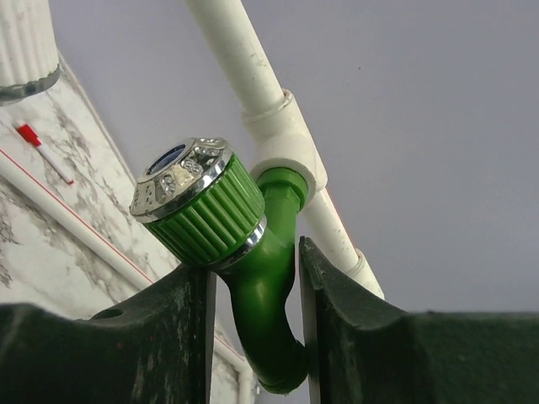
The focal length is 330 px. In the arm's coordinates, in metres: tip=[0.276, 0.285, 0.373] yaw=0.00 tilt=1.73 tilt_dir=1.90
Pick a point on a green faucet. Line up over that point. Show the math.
Green faucet: pixel (253, 277)
Going straight down, the gripper lands at: (259, 247)
Gap right in the picture ~ -0.011 m
Gap up in the picture ~ -0.034 m
Picture right, in the arm's axes = (cos(yaw), sin(yaw)) = (cos(0.00), sin(0.00)) = (1.000, 0.000)
Picture up, in the arm's axes = (-sin(yaw), cos(yaw)) = (0.000, 1.000)
Move = gap right * picture right + gap up * picture up = -0.011 * (1.000, 0.000) + (-0.034) * (0.000, 1.000) = (-0.011, -0.034) m
Goal = tip + move = (0.276, 0.285) + (-0.011, -0.034) = (0.265, 0.251) m
Distance to move = sqrt((-0.011)**2 + (-0.034)**2) = 0.036 m
Lined up to begin with (within 0.02 m)? 0.036 >= 0.02, so no
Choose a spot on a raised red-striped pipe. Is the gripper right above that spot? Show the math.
Raised red-striped pipe: pixel (253, 76)
Going straight down, the gripper lands at: (259, 247)
Gap right in the picture ~ -0.059 m
Gap up in the picture ~ 0.061 m
Picture right, in the arm's axes = (cos(yaw), sin(yaw)) = (cos(0.00), sin(0.00)) = (1.000, 0.000)
Picture up, in the arm's axes = (-sin(yaw), cos(yaw)) = (0.000, 1.000)
Move = gap right * picture right + gap up * picture up = -0.059 * (1.000, 0.000) + 0.061 * (0.000, 1.000) = (-0.059, 0.061) m
Goal = tip + move = (0.276, 0.285) + (-0.059, 0.061) = (0.217, 0.346) m
Distance to move = sqrt((-0.059)**2 + 0.061**2) = 0.085 m
Lined up (within 0.02 m)? 0.085 >= 0.02, so no
